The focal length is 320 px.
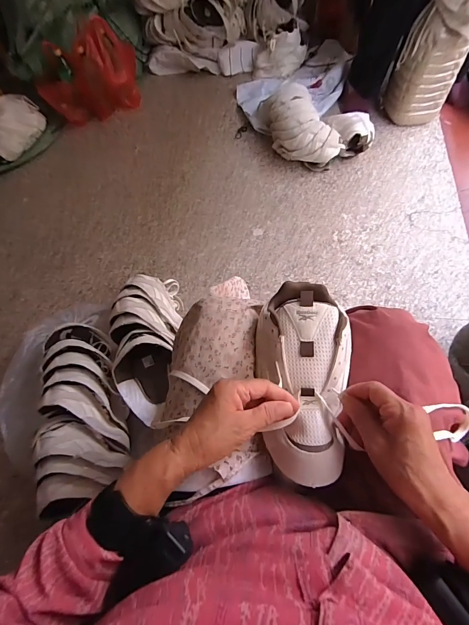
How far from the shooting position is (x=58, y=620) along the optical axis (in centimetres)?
25.6

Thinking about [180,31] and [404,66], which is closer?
[404,66]

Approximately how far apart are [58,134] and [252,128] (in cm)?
83.7

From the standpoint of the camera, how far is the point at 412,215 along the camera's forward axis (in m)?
1.004

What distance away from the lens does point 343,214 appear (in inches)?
40.79

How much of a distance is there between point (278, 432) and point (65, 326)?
0.687m

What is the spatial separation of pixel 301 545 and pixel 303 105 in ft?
3.898

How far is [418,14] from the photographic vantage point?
0.972m

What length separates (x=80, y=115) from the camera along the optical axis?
134.8 centimetres

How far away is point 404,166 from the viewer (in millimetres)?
1107

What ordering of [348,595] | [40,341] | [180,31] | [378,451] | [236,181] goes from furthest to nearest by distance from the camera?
[180,31], [236,181], [40,341], [378,451], [348,595]

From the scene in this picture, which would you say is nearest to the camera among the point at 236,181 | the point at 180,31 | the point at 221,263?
the point at 221,263

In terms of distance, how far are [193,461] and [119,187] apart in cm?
112.7

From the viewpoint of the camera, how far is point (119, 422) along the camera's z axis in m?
0.759

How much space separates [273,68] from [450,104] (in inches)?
28.37

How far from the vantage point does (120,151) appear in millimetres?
1270

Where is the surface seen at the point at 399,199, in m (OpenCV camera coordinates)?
(0.540, -0.369, 1.039)

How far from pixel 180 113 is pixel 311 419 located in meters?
1.474

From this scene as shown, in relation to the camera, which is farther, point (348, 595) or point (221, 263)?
point (221, 263)

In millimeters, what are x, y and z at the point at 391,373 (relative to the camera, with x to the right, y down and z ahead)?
(184, 72, 373)

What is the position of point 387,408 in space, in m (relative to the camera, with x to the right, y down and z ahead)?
(0.146, 0.091, 0.302)

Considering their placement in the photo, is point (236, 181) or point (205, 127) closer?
point (236, 181)

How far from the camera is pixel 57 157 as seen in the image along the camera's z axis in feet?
4.228
